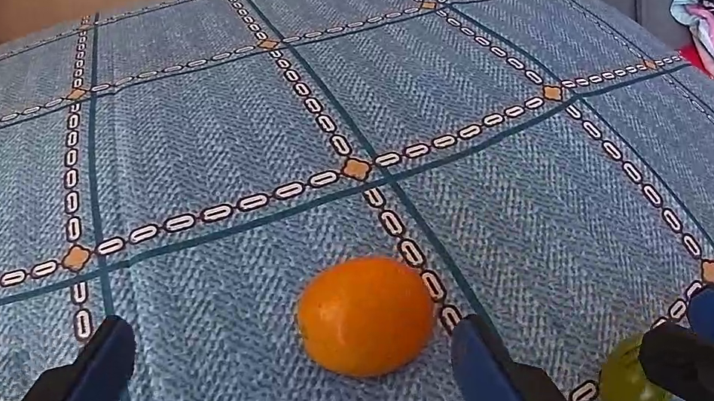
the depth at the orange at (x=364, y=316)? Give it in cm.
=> 12.8 cm
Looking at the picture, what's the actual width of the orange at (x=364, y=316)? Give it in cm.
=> 4.2 cm
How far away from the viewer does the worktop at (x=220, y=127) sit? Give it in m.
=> 0.230 m
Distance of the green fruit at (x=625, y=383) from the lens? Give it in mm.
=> 109 mm
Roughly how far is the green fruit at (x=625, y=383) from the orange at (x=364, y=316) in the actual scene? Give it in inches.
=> 3.5 in
